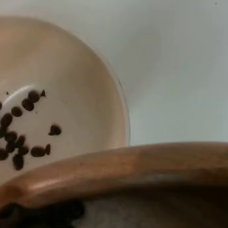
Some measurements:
What distance separates the spot at (145, 64) from the camera?
A) 869mm
B) 1295mm
C) 583mm
D) 391mm
Answer: D)
Camera distance of the spot at (52, 110)?
A) 336mm
B) 160mm
C) 704mm
D) 1476mm
Answer: A)
Please compute the straight-line distance between the spot at (52, 110) and the spot at (224, 42).
A) 184mm
B) 96mm
Answer: A)
Judging from the image, how far is the spot at (145, 64) from the spot at (16, 93)?
A) 276mm
B) 128mm
Answer: B)
I'd like the distance from the camera to the spot at (189, 177).
A) 99mm
B) 175mm
Answer: A)
Camera-to-spot at (196, 207) range?
A) 426mm
B) 112mm
C) 219mm
Answer: B)
